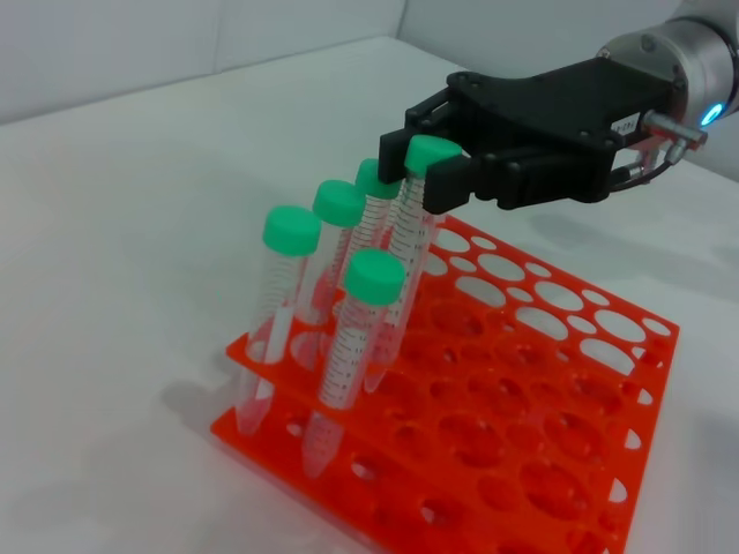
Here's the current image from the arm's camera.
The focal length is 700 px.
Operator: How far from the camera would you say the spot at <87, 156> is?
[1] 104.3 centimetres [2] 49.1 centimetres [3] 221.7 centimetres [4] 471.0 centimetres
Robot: 2
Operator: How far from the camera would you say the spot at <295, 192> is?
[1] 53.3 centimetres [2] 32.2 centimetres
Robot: 1
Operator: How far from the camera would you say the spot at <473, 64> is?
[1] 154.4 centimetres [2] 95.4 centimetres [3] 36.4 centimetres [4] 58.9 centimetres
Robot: 2
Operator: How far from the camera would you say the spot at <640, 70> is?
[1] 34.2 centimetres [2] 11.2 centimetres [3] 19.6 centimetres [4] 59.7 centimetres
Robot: 1
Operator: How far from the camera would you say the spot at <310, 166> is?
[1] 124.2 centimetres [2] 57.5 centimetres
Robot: 2
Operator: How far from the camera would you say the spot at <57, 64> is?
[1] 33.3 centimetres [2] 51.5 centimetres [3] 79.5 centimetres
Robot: 2
